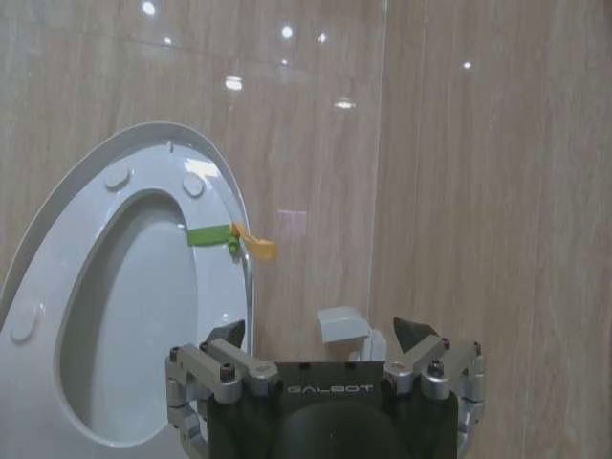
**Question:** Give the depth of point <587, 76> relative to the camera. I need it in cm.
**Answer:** 28.7

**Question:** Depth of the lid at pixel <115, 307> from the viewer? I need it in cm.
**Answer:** 53.9

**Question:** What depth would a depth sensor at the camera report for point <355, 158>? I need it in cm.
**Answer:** 83.6

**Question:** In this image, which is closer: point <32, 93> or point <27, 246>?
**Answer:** point <27, 246>

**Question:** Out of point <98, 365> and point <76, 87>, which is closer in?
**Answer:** point <98, 365>

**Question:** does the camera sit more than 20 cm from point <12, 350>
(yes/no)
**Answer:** yes

